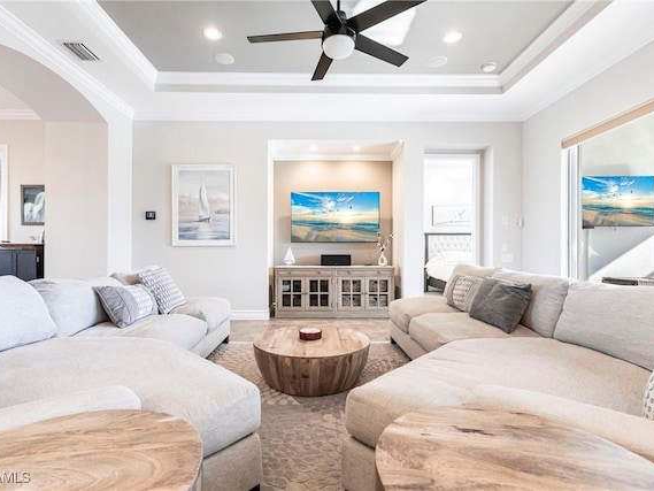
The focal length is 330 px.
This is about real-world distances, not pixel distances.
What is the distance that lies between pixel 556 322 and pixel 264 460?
1.92 m

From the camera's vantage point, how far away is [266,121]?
14.3 ft

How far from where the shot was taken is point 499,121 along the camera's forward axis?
4466 millimetres

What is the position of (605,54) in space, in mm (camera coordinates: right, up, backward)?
(2483, 1707, -3026)

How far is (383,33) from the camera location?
9.65 ft

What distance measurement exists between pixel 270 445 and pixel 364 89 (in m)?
3.56

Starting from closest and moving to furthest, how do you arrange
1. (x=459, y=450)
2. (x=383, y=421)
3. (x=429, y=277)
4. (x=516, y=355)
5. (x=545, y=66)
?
1. (x=459, y=450)
2. (x=383, y=421)
3. (x=516, y=355)
4. (x=545, y=66)
5. (x=429, y=277)

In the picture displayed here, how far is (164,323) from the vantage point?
2344 mm

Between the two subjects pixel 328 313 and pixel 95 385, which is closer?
pixel 95 385

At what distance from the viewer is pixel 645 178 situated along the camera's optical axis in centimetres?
355

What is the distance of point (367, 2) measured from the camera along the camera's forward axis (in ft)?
8.39

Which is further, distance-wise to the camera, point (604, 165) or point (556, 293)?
point (604, 165)

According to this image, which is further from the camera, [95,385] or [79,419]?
[95,385]

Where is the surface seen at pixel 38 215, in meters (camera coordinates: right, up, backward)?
(-4.07, 0.42, -4.55)

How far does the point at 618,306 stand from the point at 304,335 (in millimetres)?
1836

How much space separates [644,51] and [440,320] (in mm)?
2758

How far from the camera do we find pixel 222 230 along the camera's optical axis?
172 inches

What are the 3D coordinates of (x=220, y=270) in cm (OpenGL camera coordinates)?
(-143, -34, -436)

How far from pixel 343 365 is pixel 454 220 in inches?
221

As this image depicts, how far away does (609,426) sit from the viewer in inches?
34.9

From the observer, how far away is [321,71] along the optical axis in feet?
9.16

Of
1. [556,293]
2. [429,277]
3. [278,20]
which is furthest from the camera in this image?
[429,277]

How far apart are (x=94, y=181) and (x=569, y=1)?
189 inches
